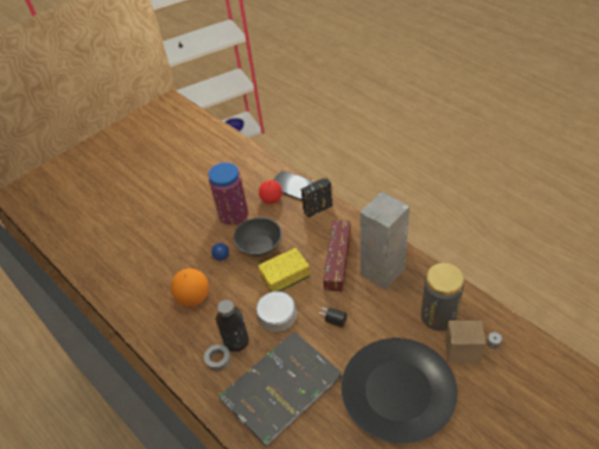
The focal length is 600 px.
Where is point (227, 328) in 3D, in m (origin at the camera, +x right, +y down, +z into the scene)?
(-0.140, 0.203, 1.176)

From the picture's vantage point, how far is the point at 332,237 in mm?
1379

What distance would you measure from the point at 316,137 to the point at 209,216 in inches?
59.92

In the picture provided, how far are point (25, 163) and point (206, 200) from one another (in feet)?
1.725

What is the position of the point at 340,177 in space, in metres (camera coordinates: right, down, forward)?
(0.186, -0.210, 2.744)

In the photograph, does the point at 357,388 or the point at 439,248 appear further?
the point at 439,248

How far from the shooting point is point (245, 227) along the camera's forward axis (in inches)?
56.68

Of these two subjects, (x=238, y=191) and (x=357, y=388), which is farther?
(x=238, y=191)

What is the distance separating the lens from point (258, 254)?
136.7 cm

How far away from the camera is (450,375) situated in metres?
1.150

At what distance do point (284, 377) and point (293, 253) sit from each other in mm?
297

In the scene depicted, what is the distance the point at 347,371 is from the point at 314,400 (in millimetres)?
87

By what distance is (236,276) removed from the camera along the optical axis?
4.514 ft

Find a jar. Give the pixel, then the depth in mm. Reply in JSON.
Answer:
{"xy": [227, 193], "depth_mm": 1397}

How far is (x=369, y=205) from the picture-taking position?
120.5 cm

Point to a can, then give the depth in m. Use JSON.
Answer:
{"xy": [276, 311], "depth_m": 1.260}

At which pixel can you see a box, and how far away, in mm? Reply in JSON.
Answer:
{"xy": [464, 342], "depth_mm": 1130}

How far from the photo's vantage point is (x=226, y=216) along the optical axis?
1.456 metres

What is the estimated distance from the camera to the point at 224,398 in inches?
45.55
